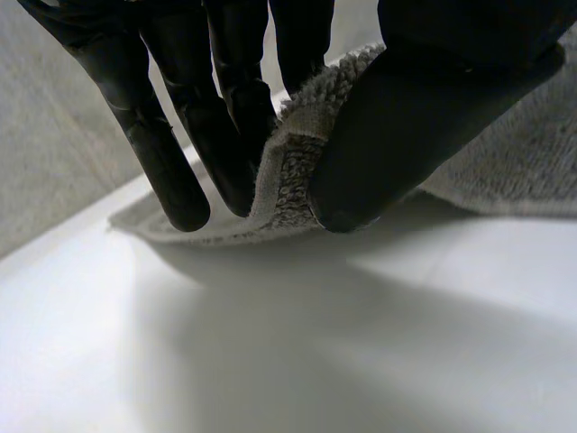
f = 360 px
[request] Order the surface at 48,76 and the surface at 229,165 by distance to the camera: which is closest? Answer in a sentence.
[reply] It's the surface at 229,165.
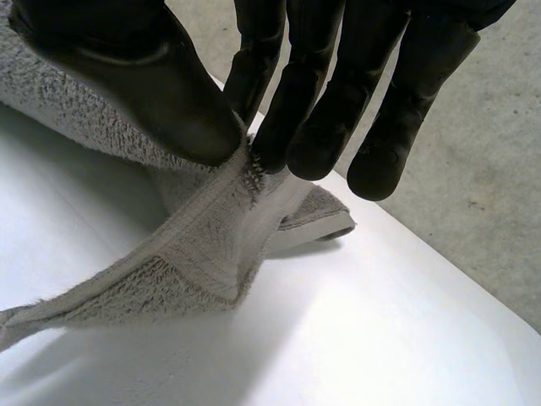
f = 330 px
[request] Order the surface at 490,326 and the surface at 530,161 by distance to the camera: which is closest? Answer in a sentence.
[reply] It's the surface at 490,326.
